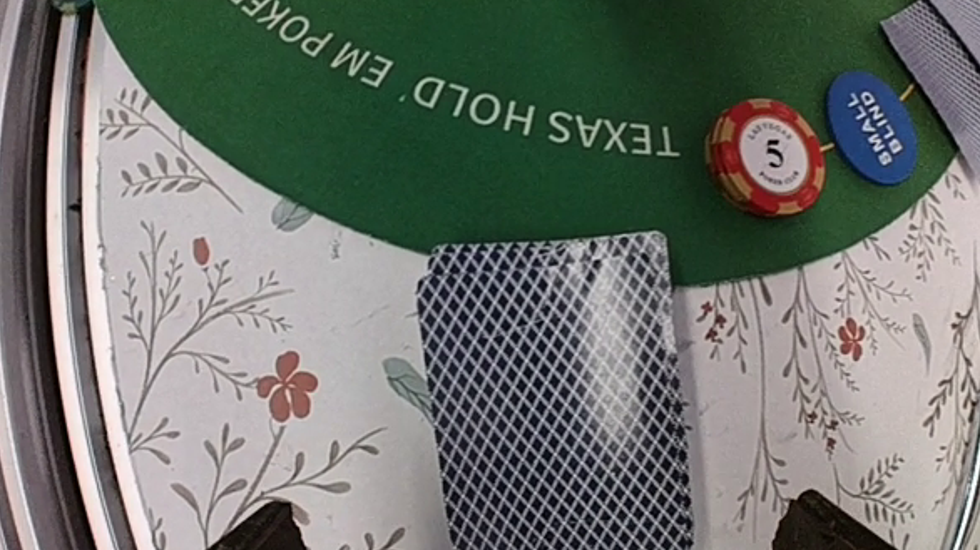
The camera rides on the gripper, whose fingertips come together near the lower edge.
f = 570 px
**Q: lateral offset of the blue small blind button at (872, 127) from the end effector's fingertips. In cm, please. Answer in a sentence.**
In the left-right direction, the blue small blind button at (872, 127) is displaced from the claw by 13.1 centimeters to the right.

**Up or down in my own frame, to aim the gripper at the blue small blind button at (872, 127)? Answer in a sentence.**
To aim directly at the blue small blind button at (872, 127), the end effector must shift, in its own frame, up.

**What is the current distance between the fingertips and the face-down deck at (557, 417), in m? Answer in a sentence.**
The gap between the jaw tips and the face-down deck at (557, 417) is about 0.048 meters.

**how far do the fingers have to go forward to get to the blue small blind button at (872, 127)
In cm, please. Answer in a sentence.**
The approach depth from the fingertips to the blue small blind button at (872, 127) is about 13.1 centimeters.

